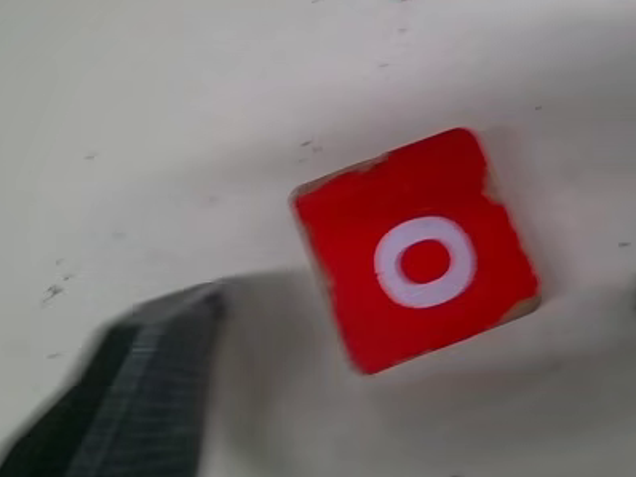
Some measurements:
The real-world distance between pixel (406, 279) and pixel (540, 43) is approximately 50 millimetres.
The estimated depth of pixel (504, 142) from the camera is 106 millimetres.
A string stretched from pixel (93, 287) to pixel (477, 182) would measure 66 millimetres.
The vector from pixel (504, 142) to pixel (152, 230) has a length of 62 millimetres.
